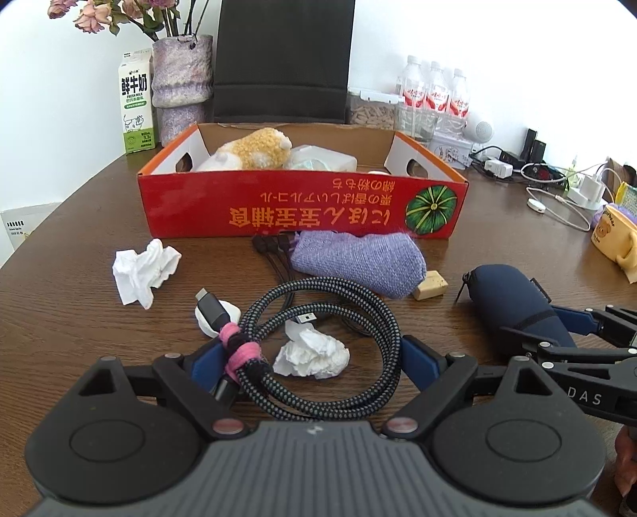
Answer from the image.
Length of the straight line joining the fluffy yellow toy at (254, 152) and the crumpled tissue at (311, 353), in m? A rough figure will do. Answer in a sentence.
Between the fluffy yellow toy at (254, 152) and the crumpled tissue at (311, 353), the distance is 0.26 metres.

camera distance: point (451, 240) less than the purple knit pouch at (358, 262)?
No.

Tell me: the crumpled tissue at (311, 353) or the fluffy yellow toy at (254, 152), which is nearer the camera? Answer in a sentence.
In this photo, of the crumpled tissue at (311, 353) and the fluffy yellow toy at (254, 152), the one closer to the camera is the crumpled tissue.

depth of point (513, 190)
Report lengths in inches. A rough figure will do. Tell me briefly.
The z-distance from the camera to point (513, 190) is 20 inches.

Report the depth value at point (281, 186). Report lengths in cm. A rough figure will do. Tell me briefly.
The camera sees point (281, 186) at a depth of 25 centimetres.

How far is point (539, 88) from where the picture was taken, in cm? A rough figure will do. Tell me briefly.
The range from the camera to point (539, 88) is 55 centimetres.

